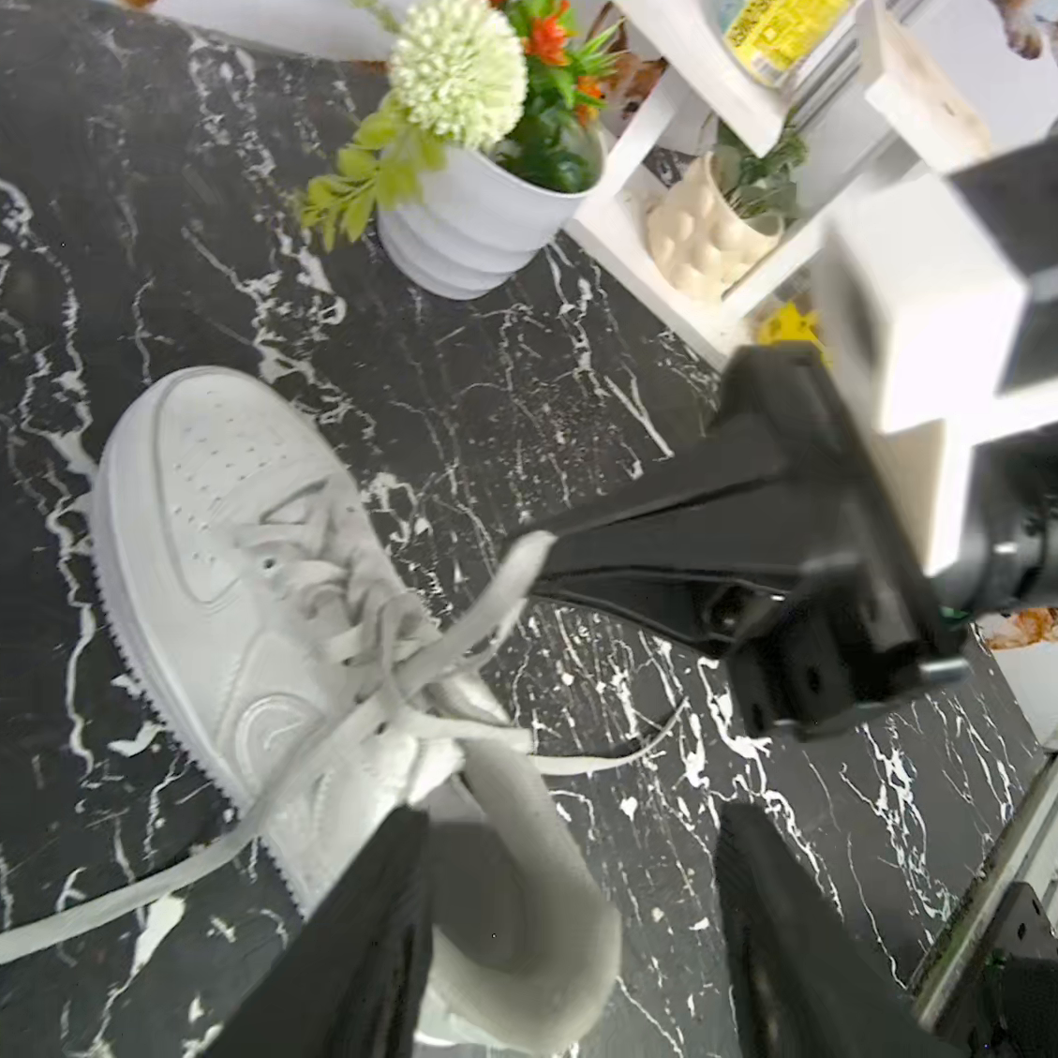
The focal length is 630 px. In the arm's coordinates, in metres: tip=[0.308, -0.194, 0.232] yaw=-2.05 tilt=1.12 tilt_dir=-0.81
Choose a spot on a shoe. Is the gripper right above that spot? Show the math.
Shoe: pixel (335, 712)
Where the gripper would land: (312, 868)
Error right in the image ≈ -0.008 m (measured parallel to the ground, though from here the point appears right of the landing spot)
Error up in the image ≈ 0.042 m
Image right, in the arm's axes = (cos(yaw), sin(yaw)) = (cos(-2.05), sin(-2.05)) = (-0.461, -0.887)
Image up, in the arm's axes = (-sin(yaw), cos(yaw)) = (0.887, -0.461)
Move = error right × image right + error up × image up = -0.008 × (-0.461, -0.887) + 0.042 × (0.887, -0.461) = (0.041, -0.012) m
Goal = tip + move = (0.308, -0.194) + (0.041, -0.012) = (0.349, -0.206) m
Distance to move = √(0.041² + (-0.012)²) = 0.043 m
Lined up (within 0.02 m)? 0.043 ≥ 0.02, so no
